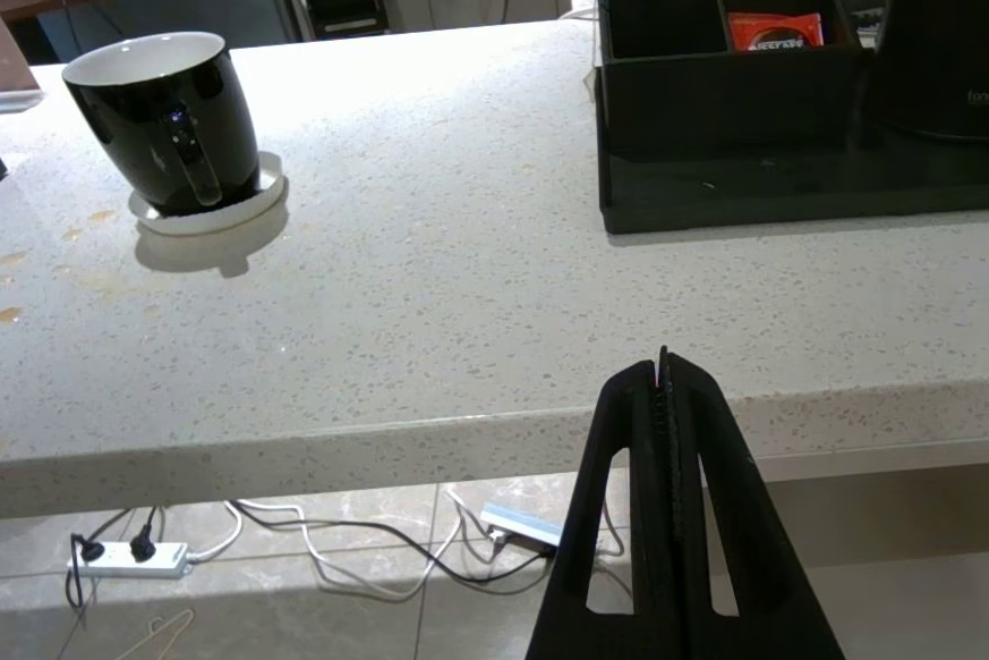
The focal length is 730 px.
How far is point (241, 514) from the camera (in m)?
1.385
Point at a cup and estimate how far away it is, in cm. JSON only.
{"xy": [168, 120], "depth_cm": 40.9}
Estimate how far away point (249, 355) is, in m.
0.364
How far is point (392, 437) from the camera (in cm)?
32.2
